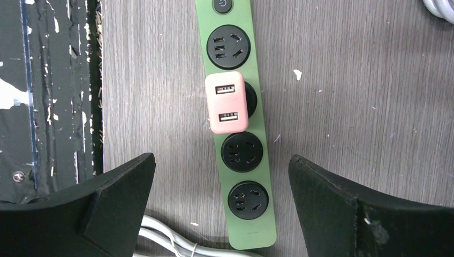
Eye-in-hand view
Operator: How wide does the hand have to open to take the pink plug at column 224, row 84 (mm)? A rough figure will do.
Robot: 25
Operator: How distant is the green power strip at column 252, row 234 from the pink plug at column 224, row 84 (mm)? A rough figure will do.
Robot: 142
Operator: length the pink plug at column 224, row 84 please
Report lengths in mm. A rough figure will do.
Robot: 39
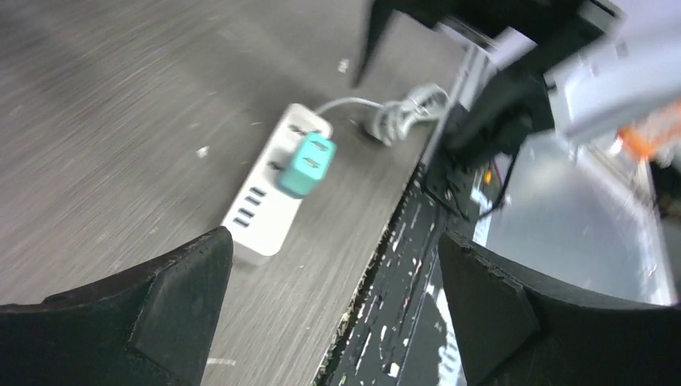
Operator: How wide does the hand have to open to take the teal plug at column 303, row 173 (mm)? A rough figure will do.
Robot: 29
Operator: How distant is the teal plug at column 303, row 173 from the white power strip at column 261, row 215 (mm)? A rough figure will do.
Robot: 52
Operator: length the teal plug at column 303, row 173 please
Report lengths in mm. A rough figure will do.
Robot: 57
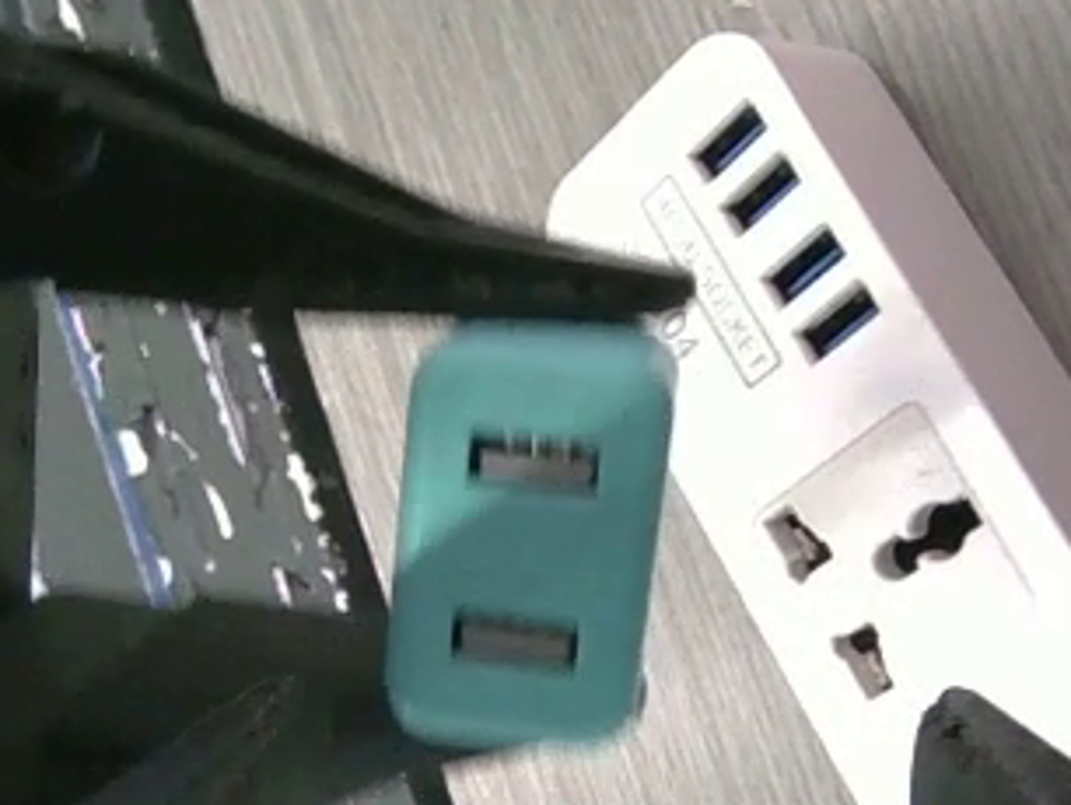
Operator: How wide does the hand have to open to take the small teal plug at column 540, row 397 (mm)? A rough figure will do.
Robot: 25
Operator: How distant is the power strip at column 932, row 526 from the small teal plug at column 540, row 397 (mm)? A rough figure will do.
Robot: 82
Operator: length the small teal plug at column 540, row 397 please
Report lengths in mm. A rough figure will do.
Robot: 42
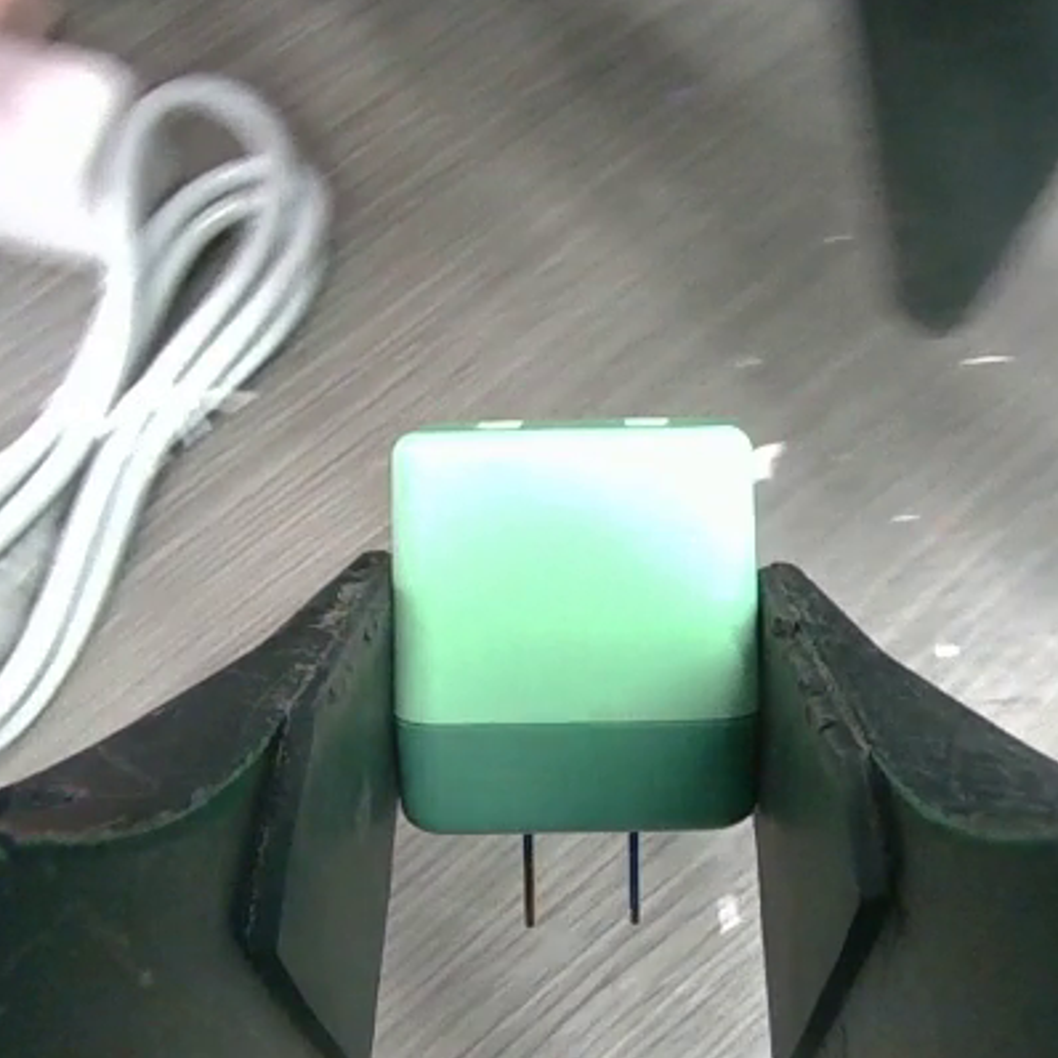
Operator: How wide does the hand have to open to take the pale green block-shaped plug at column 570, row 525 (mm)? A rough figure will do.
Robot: 39
